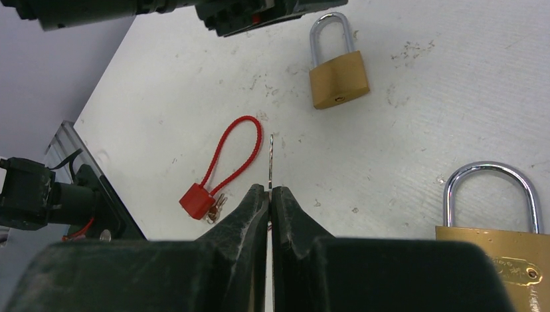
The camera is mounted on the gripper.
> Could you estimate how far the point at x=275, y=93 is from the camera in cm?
That's 35 cm.
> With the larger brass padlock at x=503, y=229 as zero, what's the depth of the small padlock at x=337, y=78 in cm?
About 9 cm further away.
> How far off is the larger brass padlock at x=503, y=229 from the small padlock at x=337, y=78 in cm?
Somewhere around 19 cm.
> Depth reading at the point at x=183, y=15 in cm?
52 cm from the camera.
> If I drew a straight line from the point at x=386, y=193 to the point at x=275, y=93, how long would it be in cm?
Roughly 17 cm in a straight line.
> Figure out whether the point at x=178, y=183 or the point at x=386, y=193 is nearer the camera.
The point at x=386, y=193 is nearer.
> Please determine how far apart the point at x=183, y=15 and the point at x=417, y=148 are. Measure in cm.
Approximately 47 cm.
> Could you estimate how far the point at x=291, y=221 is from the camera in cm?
10 cm or so.
